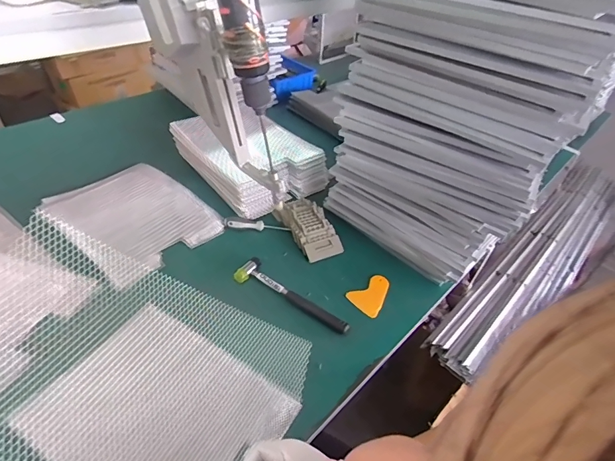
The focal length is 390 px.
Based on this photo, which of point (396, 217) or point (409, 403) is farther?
point (409, 403)

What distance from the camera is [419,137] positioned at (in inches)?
25.11

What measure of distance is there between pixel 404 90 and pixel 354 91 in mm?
93

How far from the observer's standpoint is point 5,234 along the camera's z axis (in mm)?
796

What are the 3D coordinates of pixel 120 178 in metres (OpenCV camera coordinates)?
(-0.450, -0.125, 0.931)

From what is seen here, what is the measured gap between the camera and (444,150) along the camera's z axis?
24.47 inches

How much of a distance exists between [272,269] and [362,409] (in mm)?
760

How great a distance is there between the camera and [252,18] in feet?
1.097

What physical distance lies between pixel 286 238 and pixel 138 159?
2.323 ft

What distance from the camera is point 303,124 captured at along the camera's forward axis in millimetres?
1305

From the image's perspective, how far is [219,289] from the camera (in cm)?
75.1

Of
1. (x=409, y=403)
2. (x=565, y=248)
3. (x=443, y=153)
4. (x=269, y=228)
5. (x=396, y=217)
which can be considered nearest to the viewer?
(x=443, y=153)

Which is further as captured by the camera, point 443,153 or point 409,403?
point 409,403

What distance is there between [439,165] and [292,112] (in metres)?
0.804

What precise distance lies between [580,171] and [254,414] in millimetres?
1409

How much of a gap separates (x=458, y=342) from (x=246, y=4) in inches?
35.68

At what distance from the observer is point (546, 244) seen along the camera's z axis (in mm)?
1109

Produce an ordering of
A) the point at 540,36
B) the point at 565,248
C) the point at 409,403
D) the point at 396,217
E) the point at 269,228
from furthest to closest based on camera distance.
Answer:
the point at 409,403, the point at 565,248, the point at 269,228, the point at 396,217, the point at 540,36

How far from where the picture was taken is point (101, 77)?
2244 mm

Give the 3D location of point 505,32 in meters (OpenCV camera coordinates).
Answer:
(0.249, -0.248, 0.485)

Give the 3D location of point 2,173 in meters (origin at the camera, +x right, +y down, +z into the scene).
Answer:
(-0.902, -0.170, 1.144)

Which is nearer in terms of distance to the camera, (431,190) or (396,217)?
(431,190)

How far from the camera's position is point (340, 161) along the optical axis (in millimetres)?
794
